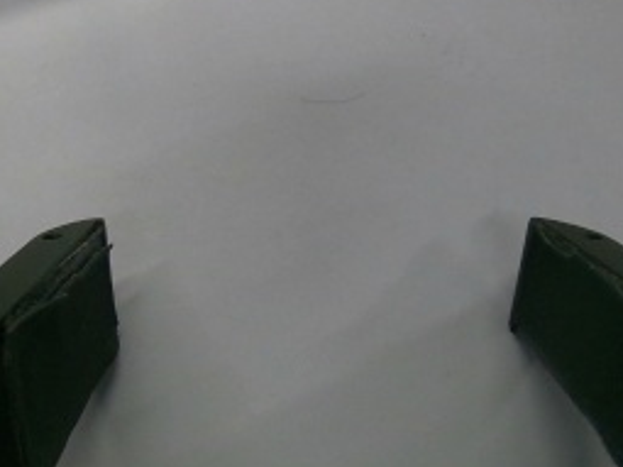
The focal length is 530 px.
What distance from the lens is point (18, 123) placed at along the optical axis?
127 mm

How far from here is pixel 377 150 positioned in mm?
129

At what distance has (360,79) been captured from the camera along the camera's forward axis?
139 millimetres

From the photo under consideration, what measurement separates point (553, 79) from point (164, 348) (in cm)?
11.7

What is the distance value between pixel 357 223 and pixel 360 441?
0.046m

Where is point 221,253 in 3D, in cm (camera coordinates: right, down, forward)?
(-2.0, 0.4, 11.4)

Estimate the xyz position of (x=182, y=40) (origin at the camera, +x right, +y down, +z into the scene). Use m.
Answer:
(-0.035, -0.052, 0.142)

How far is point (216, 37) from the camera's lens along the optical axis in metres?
0.143

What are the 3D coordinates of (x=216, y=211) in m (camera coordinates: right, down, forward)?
(-0.022, -0.005, 0.119)

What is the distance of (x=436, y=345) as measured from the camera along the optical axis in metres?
0.107

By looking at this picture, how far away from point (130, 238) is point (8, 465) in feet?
0.197

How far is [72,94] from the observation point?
132 mm

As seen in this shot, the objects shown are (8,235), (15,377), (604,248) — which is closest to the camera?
(15,377)

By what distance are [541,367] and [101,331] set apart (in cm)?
8.4

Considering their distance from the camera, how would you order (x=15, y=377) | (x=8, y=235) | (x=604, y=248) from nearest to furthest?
1. (x=15, y=377)
2. (x=604, y=248)
3. (x=8, y=235)

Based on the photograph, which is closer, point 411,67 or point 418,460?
point 418,460

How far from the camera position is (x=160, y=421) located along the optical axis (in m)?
0.097

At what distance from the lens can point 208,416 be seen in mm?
98

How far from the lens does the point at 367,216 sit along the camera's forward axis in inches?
4.72

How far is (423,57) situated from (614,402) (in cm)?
9.7

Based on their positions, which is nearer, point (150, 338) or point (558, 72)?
point (150, 338)

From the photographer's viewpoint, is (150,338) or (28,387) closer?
(28,387)

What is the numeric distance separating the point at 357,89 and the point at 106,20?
2.82 inches
